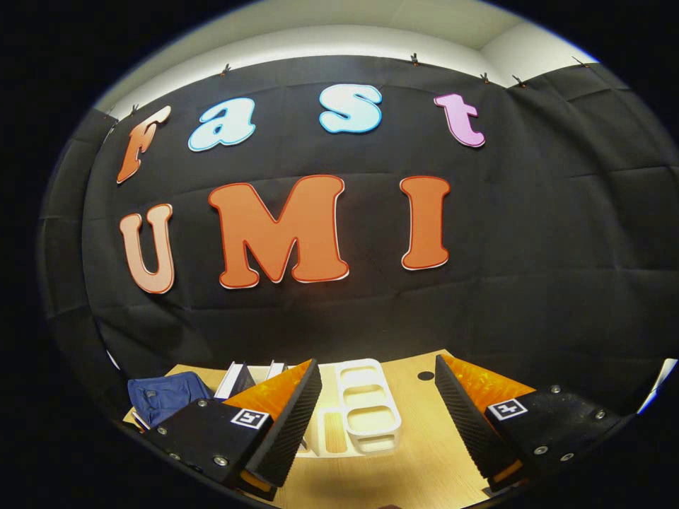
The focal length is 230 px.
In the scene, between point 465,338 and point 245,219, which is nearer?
point 245,219

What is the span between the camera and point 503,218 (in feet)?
2.109

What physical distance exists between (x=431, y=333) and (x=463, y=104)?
1016 mm

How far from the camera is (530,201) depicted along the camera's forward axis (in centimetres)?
60.6

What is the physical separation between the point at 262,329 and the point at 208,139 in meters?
0.659

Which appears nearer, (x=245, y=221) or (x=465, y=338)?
(x=245, y=221)

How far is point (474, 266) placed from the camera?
67.0 centimetres

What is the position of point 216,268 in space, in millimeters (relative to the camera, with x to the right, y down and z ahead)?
(-332, 41, 549)

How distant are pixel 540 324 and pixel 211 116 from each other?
150.2cm

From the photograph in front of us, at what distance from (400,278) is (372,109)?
0.608 metres

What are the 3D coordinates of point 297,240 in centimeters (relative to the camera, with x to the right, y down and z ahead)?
(-10.6, -4.1, 56.4)

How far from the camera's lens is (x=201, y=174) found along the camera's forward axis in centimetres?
51.2

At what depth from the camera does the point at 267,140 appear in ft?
1.754

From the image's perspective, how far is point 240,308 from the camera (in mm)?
580

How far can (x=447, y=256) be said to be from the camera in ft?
2.120

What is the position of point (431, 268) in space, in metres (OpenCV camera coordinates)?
(0.278, 0.049, 0.646)

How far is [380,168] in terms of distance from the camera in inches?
22.76

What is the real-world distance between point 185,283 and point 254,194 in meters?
0.347

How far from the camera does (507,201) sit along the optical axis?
63.4cm

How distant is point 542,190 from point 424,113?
566 millimetres

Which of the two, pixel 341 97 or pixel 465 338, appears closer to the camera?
pixel 341 97
